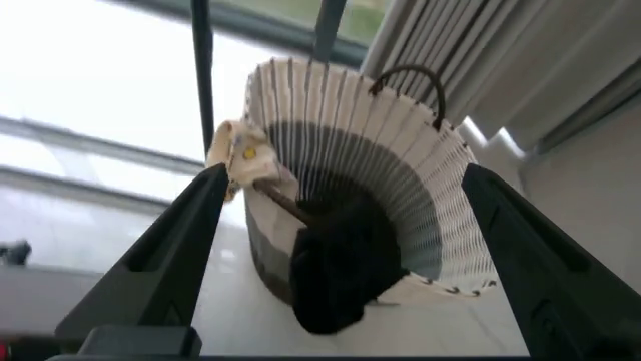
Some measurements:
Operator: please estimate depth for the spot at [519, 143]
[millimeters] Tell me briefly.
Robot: Around 1306 mm.
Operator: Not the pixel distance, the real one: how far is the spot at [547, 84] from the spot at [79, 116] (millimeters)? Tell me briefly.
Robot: roughly 1553 mm
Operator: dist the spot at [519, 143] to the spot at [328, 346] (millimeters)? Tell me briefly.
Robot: ~1091 mm
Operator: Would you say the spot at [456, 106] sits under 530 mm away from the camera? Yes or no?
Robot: No.
